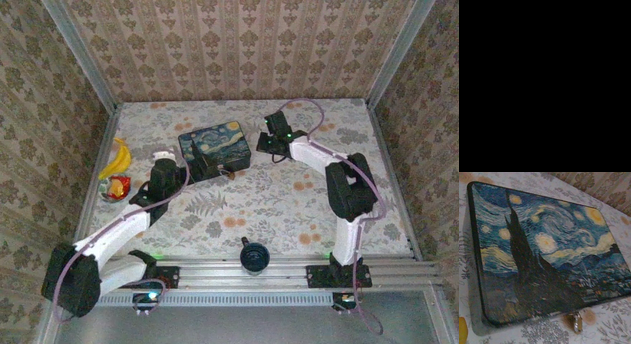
Tell me how much farther the gripper must advance to line up with the tiny brass padlock at x=575, y=321. Tell me briefly.
Answer:
12.7 centimeters forward.
Does the TCP fall short of the dark blue swirly-sky box at x=549, y=250 after 22 centimeters along its heading? Reply YES or NO.
Answer:
NO
Need to know: does aligning with the tiny brass padlock at x=575, y=321 require a leftward move of the jaws? Reply YES or NO.
Answer:
NO
